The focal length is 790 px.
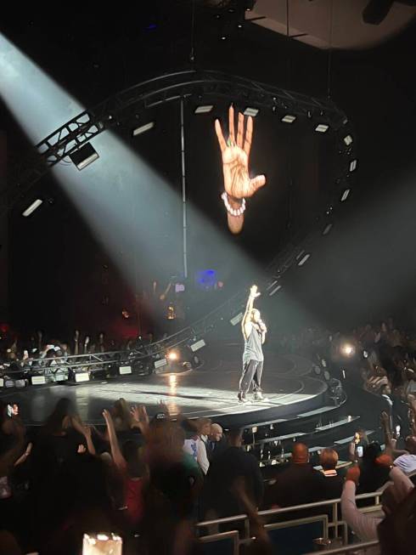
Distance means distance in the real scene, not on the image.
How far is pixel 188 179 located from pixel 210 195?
839 millimetres

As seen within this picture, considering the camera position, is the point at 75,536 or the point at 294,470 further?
the point at 294,470

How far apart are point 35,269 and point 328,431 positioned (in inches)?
395

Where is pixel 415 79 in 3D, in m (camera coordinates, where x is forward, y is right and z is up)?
(17.36, 4.59, 4.37)

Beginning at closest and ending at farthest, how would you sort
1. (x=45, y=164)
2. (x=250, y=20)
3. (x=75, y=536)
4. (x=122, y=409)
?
(x=75, y=536), (x=122, y=409), (x=45, y=164), (x=250, y=20)

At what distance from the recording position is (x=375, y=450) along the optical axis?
539 cm

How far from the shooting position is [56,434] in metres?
5.05

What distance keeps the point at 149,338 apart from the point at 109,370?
3.89 ft

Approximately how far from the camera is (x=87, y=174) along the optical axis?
19.1m

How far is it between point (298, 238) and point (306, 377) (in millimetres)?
4692

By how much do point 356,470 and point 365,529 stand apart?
21.4 inches

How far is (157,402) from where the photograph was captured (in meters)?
11.8

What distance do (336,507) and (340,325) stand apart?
16.0 metres

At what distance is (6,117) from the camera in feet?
57.5

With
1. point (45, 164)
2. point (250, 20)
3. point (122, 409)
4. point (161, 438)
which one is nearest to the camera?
point (161, 438)

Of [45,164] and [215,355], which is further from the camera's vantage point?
[215,355]

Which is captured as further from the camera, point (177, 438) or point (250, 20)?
point (250, 20)

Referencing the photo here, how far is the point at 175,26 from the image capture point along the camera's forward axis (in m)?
18.0

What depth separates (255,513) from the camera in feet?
10.3

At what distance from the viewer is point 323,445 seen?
1054 cm

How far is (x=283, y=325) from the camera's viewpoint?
21.9 meters

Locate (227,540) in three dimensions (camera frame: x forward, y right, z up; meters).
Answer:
(4.09, 0.10, -1.36)

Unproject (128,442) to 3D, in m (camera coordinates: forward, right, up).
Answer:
(4.96, -0.50, -1.04)
